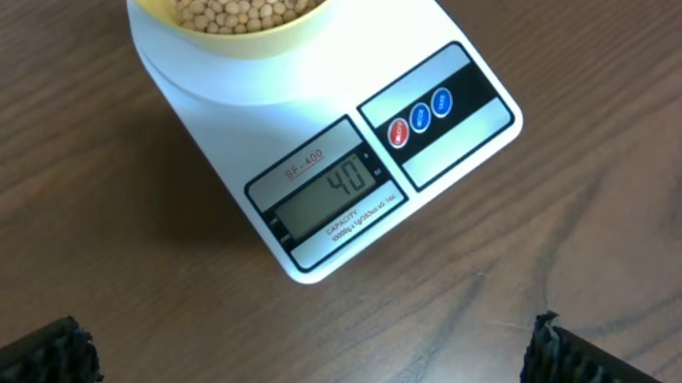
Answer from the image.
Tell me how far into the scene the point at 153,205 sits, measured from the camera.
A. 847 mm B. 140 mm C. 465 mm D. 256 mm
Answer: D
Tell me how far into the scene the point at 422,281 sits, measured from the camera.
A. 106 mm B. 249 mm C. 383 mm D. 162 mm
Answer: B
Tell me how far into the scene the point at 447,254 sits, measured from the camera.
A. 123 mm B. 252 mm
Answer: B
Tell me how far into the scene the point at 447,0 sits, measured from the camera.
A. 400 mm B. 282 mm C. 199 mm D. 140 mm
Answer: B
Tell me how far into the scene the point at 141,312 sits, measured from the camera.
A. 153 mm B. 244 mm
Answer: B
